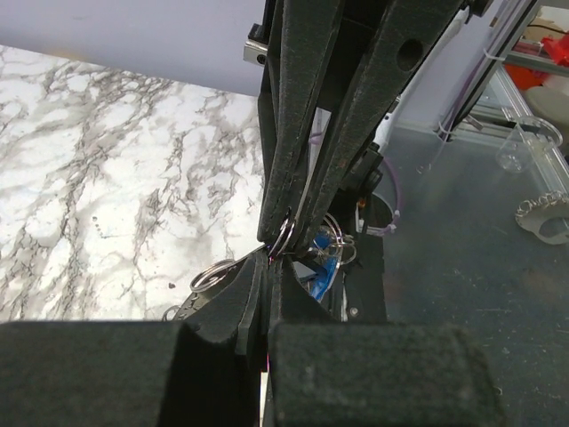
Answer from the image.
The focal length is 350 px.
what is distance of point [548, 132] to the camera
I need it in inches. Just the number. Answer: 30.4
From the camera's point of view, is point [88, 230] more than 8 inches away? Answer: Yes.
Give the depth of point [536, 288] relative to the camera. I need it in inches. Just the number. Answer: 21.8
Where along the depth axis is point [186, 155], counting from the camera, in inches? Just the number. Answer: 23.6
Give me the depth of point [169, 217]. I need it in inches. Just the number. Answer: 20.3
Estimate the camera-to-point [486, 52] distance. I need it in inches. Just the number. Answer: 24.6
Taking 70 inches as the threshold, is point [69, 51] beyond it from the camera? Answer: No.
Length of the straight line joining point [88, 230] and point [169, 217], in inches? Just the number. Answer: 4.3
